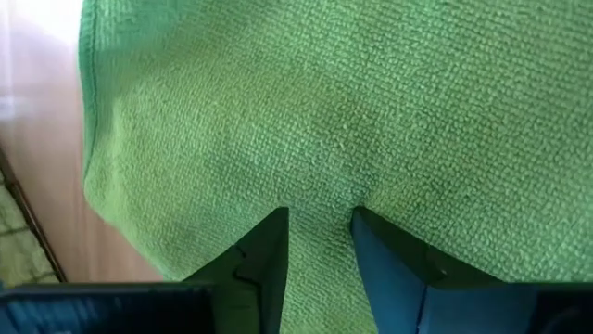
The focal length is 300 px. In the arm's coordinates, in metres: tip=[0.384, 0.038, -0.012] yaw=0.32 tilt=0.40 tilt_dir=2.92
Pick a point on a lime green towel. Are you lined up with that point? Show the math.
Lime green towel: pixel (324, 106)
Where the gripper would land: (326, 222)
Offset right in the image: about -0.001 m
Offset up in the image: about 0.041 m
Image right, in the arm's axes = (cos(yaw), sin(yaw)) = (cos(0.32), sin(0.32)) = (0.949, 0.315)
Image up, in the arm's axes = (-sin(yaw), cos(yaw)) = (-0.315, 0.949)
Move = offset right * image right + offset up * image up = -0.001 * (0.949, 0.315) + 0.041 * (-0.315, 0.949) = (-0.014, 0.039) m
Goal = tip + move = (0.384, 0.038) + (-0.014, 0.039) = (0.370, 0.077) m
Length of the move = sqrt((-0.014)^2 + 0.039^2) = 0.041 m
Lined up (within 0.02 m)? 0.041 >= 0.02, so no
